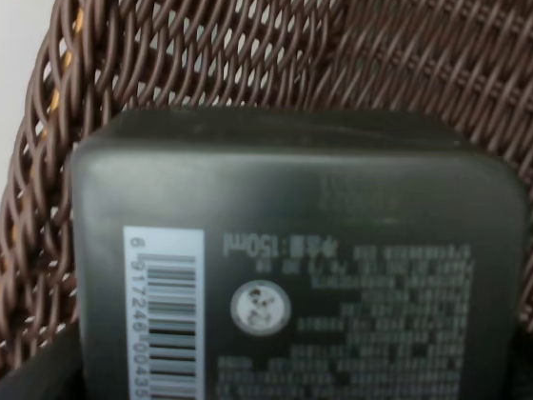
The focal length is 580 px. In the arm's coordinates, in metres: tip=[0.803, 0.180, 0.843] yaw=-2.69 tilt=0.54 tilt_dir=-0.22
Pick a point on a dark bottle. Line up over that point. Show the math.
Dark bottle: at (292, 268)
Going straight down, the gripper lands at: (284, 316)
Error right in the picture ≈ 0.019 m
Error up in the picture ≈ 0.022 m
Picture right, in the arm's axes = (cos(yaw), sin(yaw)) = (cos(-2.69), sin(-2.69)) = (-0.900, -0.436)
Picture up, in the arm's axes = (-sin(yaw), cos(yaw)) = (0.436, -0.900)
Move = error right × picture right + error up × picture up = 0.019 × (-0.900, -0.436) + 0.022 × (0.436, -0.900) = (-0.008, -0.028) m
New position = tip + move = (0.803, 0.180) + (-0.008, -0.028) = (0.795, 0.152) m
Length of the move = √((-0.008)² + (-0.028)²) = 0.029 m
Lined up before moving (within 0.02 m)? 0.029 ≥ 0.02, so no
